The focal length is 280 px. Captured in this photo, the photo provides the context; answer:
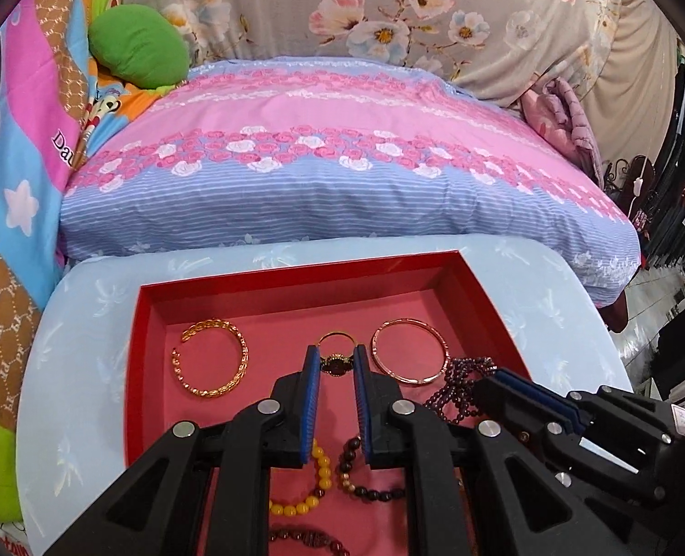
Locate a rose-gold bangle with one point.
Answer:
(409,352)

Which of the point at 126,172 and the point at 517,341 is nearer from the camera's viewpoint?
the point at 517,341

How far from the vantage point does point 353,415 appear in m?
0.17

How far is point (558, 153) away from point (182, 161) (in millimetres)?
1073

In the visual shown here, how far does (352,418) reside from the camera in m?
0.17

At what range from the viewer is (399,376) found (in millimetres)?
187

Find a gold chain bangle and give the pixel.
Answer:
(211,358)

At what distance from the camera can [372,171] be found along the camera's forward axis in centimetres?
30.4

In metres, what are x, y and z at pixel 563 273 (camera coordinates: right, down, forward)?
(0.300, -0.006, 0.295)

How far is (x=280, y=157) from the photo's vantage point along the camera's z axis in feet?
0.97

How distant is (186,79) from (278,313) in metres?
0.78

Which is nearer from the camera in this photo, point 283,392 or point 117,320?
point 283,392

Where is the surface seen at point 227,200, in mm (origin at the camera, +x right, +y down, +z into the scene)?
(-116, -79, 262)

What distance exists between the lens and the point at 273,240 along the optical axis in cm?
30.4

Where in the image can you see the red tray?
[148, 344]

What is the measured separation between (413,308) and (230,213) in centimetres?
20.2

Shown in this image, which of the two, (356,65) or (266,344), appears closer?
(266,344)

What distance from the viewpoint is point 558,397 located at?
0.295 feet

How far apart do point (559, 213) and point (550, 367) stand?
0.954 feet

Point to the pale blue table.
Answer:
(84,321)

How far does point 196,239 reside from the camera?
27.7 cm

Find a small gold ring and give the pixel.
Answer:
(335, 358)
